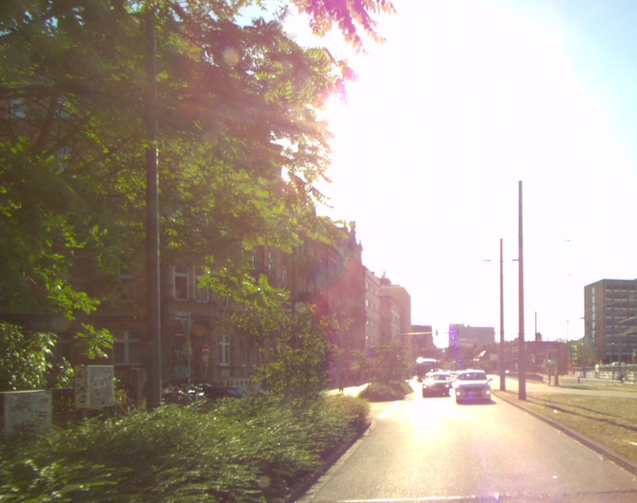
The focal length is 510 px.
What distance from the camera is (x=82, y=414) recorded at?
13935 mm

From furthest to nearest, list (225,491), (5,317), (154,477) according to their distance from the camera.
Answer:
(5,317), (225,491), (154,477)

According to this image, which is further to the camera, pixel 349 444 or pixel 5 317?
pixel 349 444

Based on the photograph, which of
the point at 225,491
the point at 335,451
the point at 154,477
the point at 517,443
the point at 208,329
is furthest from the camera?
the point at 208,329

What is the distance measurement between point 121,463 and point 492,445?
25.9ft

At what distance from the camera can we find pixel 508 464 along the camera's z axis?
7782 mm

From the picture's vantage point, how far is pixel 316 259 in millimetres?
51749

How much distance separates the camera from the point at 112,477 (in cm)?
470

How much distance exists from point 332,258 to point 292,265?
13.0 m

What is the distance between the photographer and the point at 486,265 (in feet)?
104

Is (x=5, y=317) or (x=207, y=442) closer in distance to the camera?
(x=5, y=317)

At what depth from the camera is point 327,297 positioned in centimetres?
5912

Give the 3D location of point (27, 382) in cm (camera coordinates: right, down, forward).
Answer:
(-629, 309, 1338)

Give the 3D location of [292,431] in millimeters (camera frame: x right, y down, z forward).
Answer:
(-368, 2561, 7374)

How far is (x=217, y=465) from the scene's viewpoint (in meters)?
5.35

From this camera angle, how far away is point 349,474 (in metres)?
7.89

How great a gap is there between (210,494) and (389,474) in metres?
3.49

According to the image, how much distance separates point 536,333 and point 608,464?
186 ft

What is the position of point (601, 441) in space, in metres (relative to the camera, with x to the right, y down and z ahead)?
(5.94, 3.85, 9.19)

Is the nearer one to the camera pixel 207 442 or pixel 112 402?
pixel 207 442

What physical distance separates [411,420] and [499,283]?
1814cm

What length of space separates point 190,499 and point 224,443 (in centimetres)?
195

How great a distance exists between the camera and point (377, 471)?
7.92 meters
